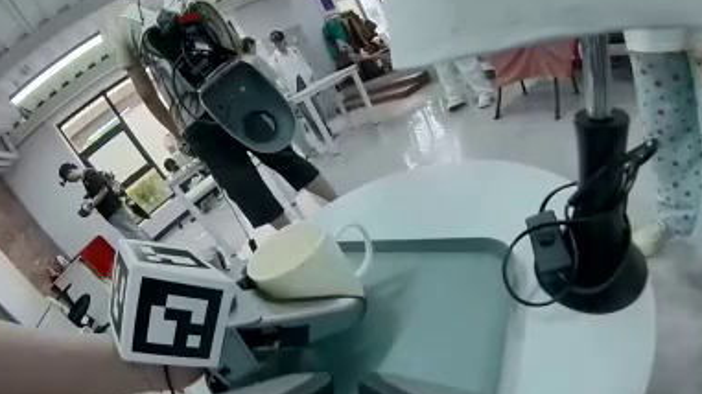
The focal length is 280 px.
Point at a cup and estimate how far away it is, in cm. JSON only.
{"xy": [297, 258], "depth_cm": 23.1}
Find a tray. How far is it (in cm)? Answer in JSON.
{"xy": [454, 304], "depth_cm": 23.5}
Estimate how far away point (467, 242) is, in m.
0.272
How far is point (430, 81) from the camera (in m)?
3.563
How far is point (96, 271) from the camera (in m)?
2.719
